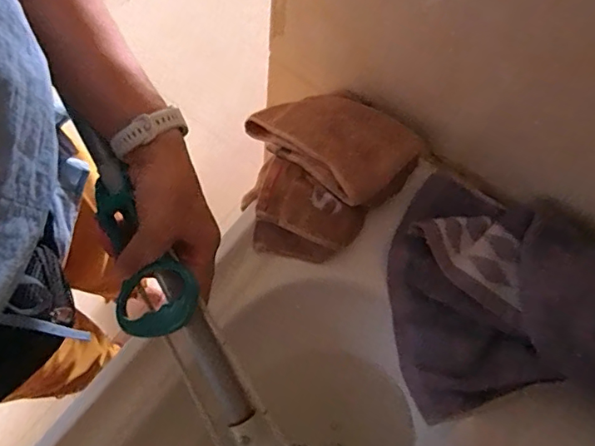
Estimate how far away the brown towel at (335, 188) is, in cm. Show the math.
Endpoints: (248, 135), (419, 136)
True span: about 19.7 cm
Span in the image = sqrt((419 - 248)^2 + (136 - 135)^2) = 171 px
Focal length: about 490 px
Depth = focal length * true span / span in the image = 490 * 19.7 / 171 = 56.5 cm
